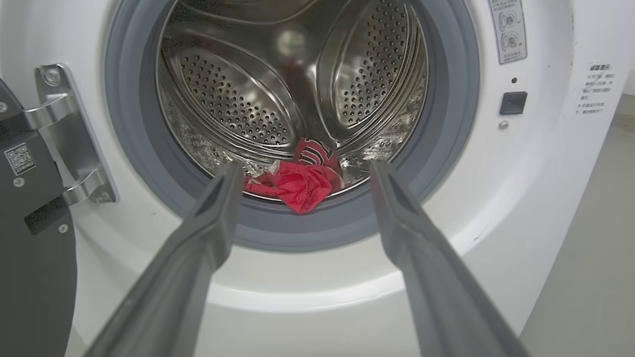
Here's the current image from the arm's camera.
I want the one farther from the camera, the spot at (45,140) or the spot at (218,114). the spot at (218,114)
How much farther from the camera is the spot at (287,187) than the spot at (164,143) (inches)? 4.4 in
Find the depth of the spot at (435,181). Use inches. 13.6 in
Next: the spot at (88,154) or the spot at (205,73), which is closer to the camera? the spot at (88,154)
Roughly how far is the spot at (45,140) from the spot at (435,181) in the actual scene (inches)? 14.5 in
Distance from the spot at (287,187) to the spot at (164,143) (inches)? 6.9 in
